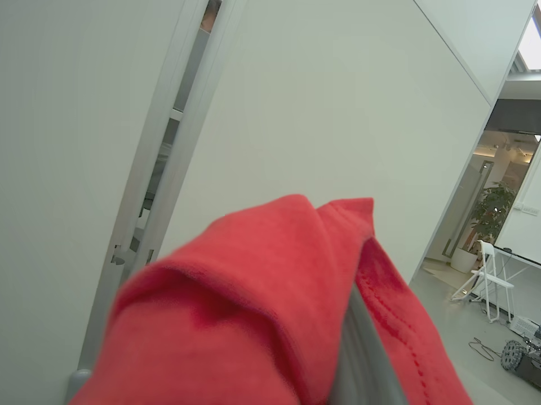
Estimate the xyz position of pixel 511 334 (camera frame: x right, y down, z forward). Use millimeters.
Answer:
(2351, 1296, 2427)

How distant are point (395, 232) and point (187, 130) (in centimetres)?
70.5

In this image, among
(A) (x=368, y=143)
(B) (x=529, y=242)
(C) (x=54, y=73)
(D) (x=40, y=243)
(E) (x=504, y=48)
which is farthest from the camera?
(B) (x=529, y=242)

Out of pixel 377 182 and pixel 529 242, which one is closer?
pixel 377 182

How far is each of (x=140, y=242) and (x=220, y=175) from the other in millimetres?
195

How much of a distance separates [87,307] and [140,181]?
0.839 ft

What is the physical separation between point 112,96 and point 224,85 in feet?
0.576

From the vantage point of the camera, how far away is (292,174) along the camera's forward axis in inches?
24.87

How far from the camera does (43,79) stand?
0.400 meters

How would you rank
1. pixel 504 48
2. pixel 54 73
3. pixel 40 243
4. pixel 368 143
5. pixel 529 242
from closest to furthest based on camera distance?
1. pixel 54 73
2. pixel 40 243
3. pixel 368 143
4. pixel 504 48
5. pixel 529 242

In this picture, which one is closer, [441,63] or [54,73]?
[54,73]

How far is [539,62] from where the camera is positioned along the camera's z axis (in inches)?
95.91

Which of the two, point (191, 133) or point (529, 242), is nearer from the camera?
point (191, 133)

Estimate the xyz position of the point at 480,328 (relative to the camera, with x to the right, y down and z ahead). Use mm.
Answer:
(1959, 1185, 2368)

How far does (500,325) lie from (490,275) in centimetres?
55.0

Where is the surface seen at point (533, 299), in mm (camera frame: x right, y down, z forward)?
(2809, 1044, 2631)

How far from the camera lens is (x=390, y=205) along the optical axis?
2.684 feet

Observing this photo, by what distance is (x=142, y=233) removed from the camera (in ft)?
1.789

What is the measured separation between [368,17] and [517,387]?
2335 mm

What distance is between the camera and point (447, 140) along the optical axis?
33.53 inches

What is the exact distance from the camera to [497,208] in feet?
11.888

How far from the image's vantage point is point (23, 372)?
51.1 centimetres

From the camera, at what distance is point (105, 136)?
467 mm
